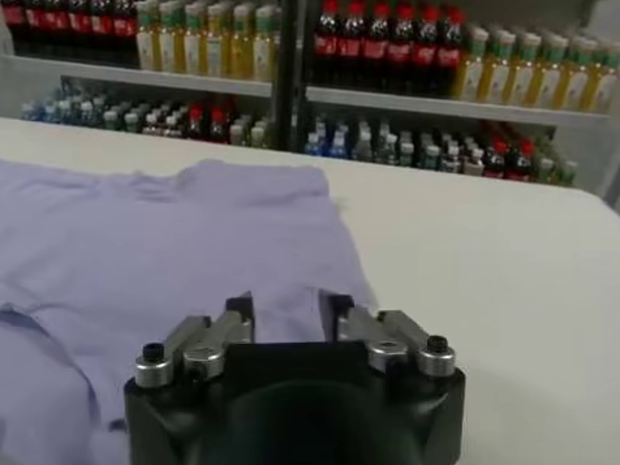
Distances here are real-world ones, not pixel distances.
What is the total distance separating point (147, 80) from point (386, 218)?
1160mm

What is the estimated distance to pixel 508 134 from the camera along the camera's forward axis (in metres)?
1.452

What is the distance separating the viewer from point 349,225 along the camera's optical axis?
421 millimetres

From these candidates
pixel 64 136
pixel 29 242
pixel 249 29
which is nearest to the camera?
pixel 29 242

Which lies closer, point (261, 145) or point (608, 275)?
point (608, 275)

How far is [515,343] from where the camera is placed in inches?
11.79

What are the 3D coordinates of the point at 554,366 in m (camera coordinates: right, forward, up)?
(0.159, 0.283, -0.087)

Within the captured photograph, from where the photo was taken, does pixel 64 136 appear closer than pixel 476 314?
No

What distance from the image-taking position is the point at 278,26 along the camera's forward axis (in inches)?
46.07

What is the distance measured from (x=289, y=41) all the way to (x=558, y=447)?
1.148 meters

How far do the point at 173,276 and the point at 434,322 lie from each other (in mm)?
196

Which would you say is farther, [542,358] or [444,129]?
[444,129]

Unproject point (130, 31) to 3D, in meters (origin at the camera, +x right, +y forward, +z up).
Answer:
(-0.544, 1.295, 0.608)

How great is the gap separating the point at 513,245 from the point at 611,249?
10.0cm

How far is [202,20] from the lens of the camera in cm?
128.4

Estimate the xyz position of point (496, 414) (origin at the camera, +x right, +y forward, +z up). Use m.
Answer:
(0.106, 0.246, -0.104)

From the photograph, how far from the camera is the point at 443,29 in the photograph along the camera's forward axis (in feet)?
4.066

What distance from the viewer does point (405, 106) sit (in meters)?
1.297

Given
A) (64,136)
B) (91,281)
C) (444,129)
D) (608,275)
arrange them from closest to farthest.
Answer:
(91,281) < (608,275) < (64,136) < (444,129)

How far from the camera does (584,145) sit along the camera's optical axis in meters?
1.459

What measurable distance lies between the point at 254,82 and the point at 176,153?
32.93 inches

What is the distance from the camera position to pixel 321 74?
4.315ft

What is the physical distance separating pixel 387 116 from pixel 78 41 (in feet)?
3.390
